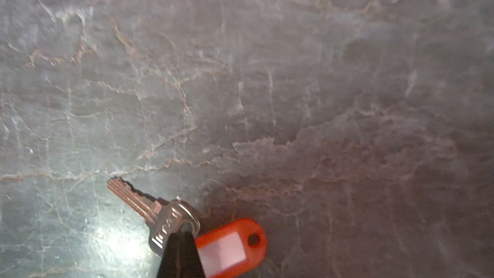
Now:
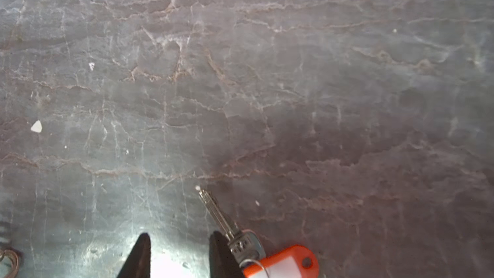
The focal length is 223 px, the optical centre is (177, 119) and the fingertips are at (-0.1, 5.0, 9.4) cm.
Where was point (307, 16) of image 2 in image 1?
out of view
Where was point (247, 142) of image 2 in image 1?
[164, 126]
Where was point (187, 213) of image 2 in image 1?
[100, 217]
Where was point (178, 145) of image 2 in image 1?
[86, 138]
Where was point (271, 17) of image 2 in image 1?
out of view
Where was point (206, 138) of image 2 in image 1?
[117, 127]
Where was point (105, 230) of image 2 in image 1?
[13, 243]
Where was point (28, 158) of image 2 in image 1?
out of view
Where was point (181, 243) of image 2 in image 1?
[96, 253]
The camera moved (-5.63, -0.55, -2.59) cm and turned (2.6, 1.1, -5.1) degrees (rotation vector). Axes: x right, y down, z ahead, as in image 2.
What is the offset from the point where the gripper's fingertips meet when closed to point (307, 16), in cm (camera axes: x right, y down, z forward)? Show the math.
Match in image 1: out of view, so can't triangulate
Depth ≈ 15.1 cm
Right of the camera ≈ 8.9 cm
Down from the camera ≈ -6.5 cm
Offset = (right, down, depth) - fingertips = (8.9, -6.5, 15.1) - (-0.1, 5.0, 9.4) = (9.0, -11.5, 5.7) cm
Would the fingertips close on that exact spot? no
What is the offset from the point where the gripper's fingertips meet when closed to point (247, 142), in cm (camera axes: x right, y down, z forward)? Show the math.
Match in image 1: (164, 126)
Lens distortion: small
Corrected for the turn = (164, 126) rotated by (-2.6, -1.1, 5.1) degrees = (159, 135)
Disparity in x = 159 - 247 = -88 px
Pixels from centre = 159 - 177 = -18 px
Depth = (focal length · move right - pixels from centre · move ahead) / disparity = (223 · (-5.63) - (-18) · (-2.59)) / (-88) = (-1255.49 - 46.62) / (-88) = -1302.11 / (-88) = 14.8 cm
Right of the camera = (x - centre x) · depth / focal length = (247 - 177) · 14.8 / 223 = 4.6 cm
Down from the camera = (y - centre y) · depth / focal length = (142 - 119) · 14.8 / 223 = 1.5 cm
Offset = (right, down, depth) - fingertips = (4.6, 1.5, 14.8) - (-0.1, 5.0, 9.4) = (4.7, -3.5, 5.4) cm
Would the fingertips close on that exact spot? no
